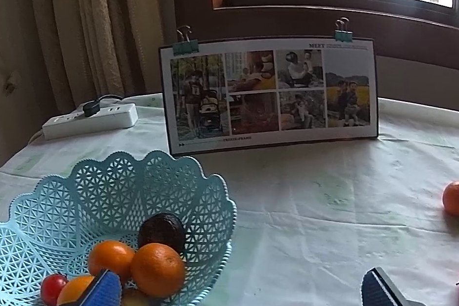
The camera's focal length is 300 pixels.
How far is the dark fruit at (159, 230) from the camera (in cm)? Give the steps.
Actual size: about 3.9 cm
Endpoints: (139, 227), (186, 235)
Apparent size = sqrt((186 - 139)^2 + (235 - 227)^2) = 48 px
Distance = focal length * actual size / apparent size = 300 * 3.9 / 48 = 24.4 cm
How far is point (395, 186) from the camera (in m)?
0.31
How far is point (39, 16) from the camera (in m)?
0.60
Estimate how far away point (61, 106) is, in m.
0.76
